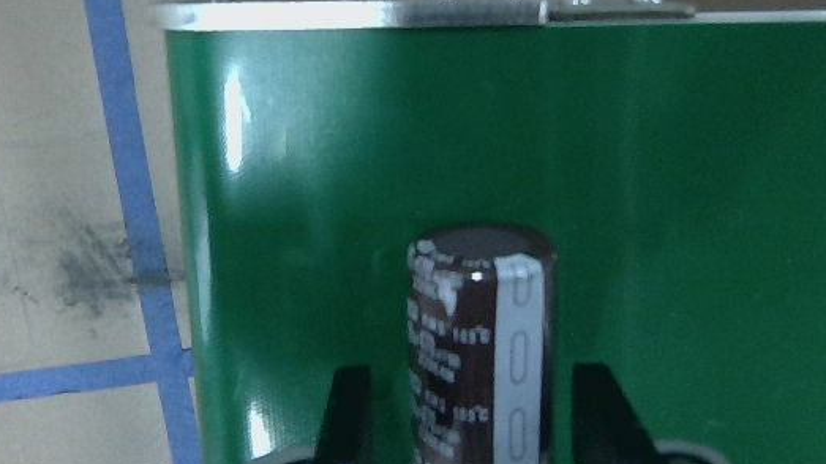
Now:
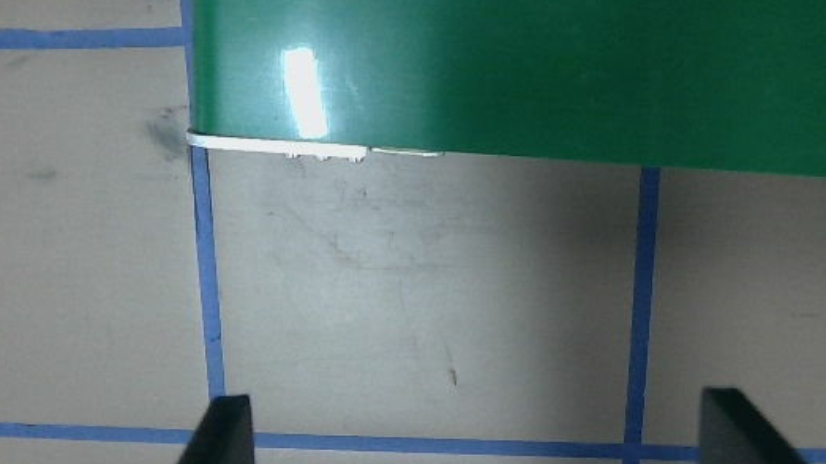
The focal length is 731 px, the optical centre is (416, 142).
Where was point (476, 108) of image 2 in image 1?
out of view
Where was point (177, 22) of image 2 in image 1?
[143, 348]
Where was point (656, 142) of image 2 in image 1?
out of view
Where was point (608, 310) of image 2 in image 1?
out of view
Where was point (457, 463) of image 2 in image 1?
out of view
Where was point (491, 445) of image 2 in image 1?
out of view
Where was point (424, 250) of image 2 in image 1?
out of view
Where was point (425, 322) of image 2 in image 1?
out of view
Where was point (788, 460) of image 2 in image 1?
on the gripper
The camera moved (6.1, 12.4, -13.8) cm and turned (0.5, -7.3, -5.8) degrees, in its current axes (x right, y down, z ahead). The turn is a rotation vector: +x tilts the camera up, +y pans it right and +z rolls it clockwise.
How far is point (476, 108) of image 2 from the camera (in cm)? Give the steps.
Same point in image 1: out of view, so can't triangulate
Depth by eye ≈ 31.2 cm
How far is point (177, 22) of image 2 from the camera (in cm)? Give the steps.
Same point in image 1: (143, 348)
Lens distortion: small
With the camera's turn undone = (143, 348) rotated by (-0.5, 7.3, 5.8) degrees = (226, 324)
Shift in y = 324 − 22 = 302 px
Pixels from centre = 324 − 142 = 182 px
Depth = (focal length × move down − pixels from centre × move ahead) / shift = (731 × 12.4 − 182 × (-13.8)) / 302 = (9064.4 − (-2511.6)) / 302 = 11576 / 302 = 38.3 cm
